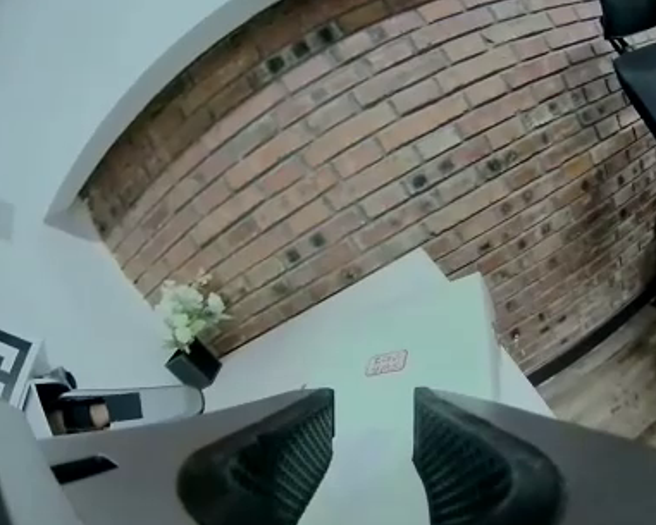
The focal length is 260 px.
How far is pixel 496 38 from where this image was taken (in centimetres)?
45.6

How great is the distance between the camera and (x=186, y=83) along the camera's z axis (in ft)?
1.90

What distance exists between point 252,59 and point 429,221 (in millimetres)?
616

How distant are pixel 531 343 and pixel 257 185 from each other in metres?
1.03

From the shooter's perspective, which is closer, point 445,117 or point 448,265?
point 445,117

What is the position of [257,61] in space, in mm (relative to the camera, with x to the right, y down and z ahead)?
(-191, -492, 548)

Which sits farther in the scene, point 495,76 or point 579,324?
point 579,324

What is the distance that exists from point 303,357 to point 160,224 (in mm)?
558

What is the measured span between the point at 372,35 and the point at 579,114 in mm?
637

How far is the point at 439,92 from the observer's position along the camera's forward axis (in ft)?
1.74

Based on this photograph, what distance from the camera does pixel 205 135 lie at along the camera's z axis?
621 millimetres

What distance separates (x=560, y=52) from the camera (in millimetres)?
429

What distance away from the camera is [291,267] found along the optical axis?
28.31 inches

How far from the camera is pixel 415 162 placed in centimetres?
59.5

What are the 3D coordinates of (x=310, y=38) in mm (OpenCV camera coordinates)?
(-61, -541, 520)

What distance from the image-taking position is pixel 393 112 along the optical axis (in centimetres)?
56.1

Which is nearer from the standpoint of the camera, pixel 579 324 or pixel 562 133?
pixel 562 133

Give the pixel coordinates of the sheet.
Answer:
(384, 334)
